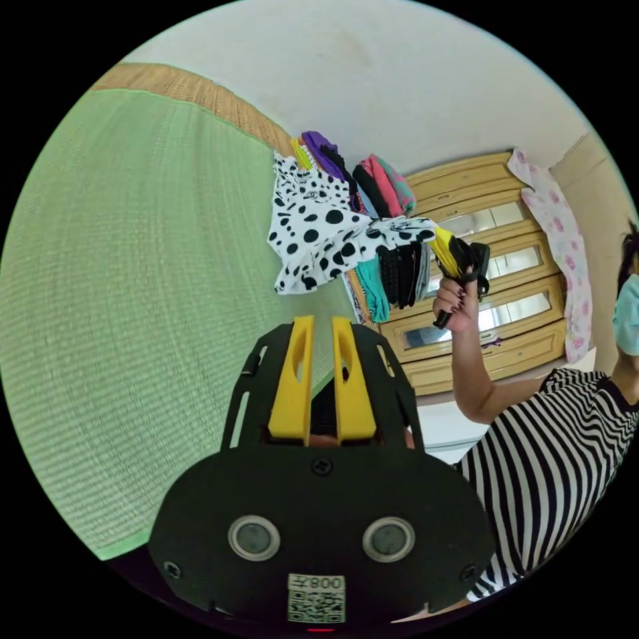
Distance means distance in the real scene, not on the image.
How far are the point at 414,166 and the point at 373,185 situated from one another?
1.935 feet

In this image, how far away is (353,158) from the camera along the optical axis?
31.79 inches

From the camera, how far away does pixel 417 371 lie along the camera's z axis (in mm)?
1357

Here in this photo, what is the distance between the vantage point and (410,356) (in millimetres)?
1385

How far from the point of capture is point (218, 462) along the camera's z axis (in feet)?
0.148

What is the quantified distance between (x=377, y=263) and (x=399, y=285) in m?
0.236

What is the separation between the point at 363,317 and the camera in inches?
23.31

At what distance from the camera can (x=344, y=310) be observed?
544 mm

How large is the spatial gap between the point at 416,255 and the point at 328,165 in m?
0.560

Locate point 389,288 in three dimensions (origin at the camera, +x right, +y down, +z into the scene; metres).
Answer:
(0.320, -0.178, 0.864)

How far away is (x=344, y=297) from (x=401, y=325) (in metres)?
1.007

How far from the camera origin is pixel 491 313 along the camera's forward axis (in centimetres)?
104.6

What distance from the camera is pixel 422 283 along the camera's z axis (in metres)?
0.821

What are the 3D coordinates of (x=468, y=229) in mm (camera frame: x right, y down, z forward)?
(1032, -675, 986)

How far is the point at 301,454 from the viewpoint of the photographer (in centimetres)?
5.0

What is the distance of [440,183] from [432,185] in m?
0.068

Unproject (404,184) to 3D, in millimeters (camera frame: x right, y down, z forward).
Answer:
(429, -738, 766)

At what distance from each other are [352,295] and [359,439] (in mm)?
570
